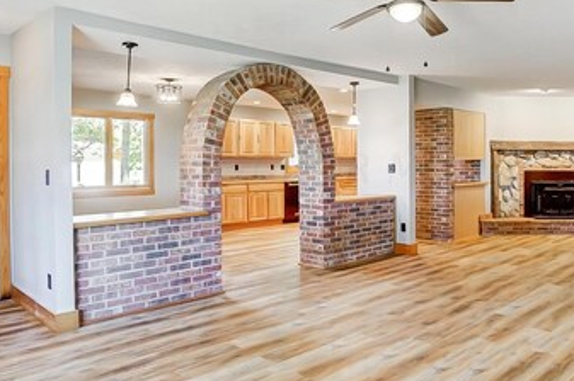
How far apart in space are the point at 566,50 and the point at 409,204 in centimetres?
268

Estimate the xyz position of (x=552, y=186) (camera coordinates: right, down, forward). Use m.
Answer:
(4.86, -0.07, 8.48)

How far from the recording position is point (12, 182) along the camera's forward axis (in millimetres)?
4930

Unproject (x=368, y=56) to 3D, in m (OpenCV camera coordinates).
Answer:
(0.92, -1.47, 5.32)

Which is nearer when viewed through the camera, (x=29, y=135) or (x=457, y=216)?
(x=29, y=135)

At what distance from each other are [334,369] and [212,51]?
3.16 metres

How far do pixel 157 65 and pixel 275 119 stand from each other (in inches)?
184

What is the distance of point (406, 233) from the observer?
650 centimetres

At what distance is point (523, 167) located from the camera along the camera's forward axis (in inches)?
337

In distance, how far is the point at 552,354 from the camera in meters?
3.06

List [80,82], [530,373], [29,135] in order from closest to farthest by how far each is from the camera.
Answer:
[530,373] < [29,135] < [80,82]

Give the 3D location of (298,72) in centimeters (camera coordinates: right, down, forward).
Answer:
(17, -137, 572)

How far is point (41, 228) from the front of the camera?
4.27 metres

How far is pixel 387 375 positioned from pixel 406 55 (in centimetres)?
349

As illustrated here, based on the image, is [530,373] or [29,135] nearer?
[530,373]

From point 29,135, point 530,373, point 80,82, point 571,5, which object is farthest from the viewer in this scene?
point 80,82

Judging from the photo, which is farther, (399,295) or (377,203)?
(377,203)

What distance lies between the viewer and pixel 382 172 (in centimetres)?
674

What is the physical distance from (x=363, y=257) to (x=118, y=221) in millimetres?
2975

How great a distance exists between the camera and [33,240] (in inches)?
177

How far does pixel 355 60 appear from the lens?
18.0 ft

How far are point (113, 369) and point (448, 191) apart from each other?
219 inches

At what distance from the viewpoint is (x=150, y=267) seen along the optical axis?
4.56m
